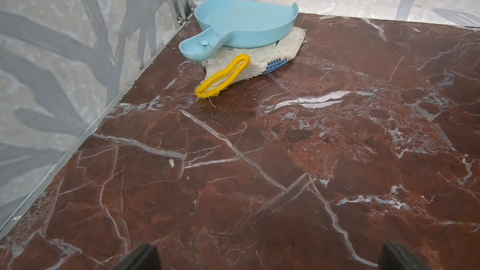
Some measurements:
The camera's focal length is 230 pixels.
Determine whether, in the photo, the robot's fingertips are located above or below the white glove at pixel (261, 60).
below
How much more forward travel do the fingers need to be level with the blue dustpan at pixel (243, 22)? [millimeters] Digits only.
312
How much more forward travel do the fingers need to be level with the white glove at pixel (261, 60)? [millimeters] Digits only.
233
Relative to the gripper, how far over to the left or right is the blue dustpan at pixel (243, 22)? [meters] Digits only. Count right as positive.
-0.037
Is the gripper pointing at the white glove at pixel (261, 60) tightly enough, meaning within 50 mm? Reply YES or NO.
YES
